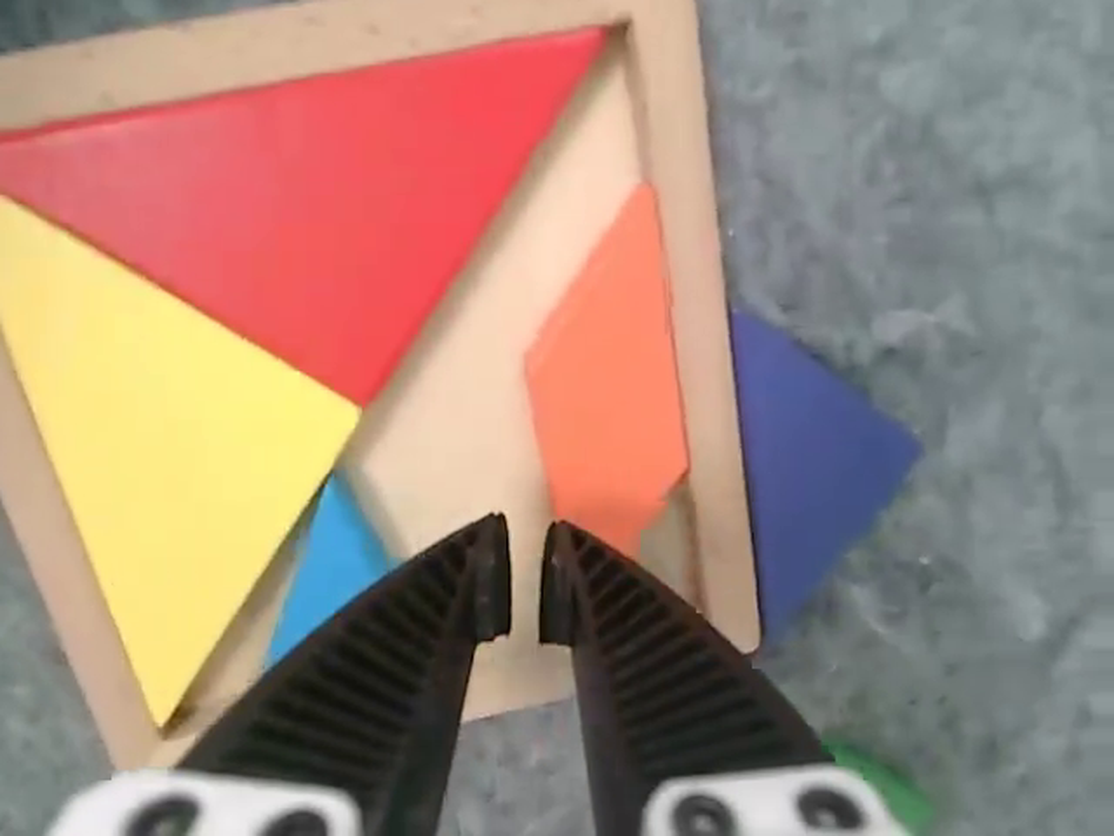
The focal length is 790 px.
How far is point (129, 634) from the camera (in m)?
0.14
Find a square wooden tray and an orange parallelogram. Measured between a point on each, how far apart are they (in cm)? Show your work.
Square wooden tray: at (688, 262), depth ≈ 13.8 cm
Orange parallelogram: at (610, 373), depth ≈ 14.2 cm
Offset across the image ≈ 2.4 cm
Depth offset = 14.2 - 13.8 = 0.4 cm
Distance = sqrt(offset across the image^2 + depth offset^2) = sqrt(2.4^2 + 0.4^2) = 2.4 cm
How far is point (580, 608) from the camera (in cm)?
10.6
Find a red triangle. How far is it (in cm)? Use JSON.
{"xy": [298, 194], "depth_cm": 12.7}
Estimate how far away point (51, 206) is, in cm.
12.4
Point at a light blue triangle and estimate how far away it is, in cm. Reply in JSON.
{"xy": [333, 565], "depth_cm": 14.3}
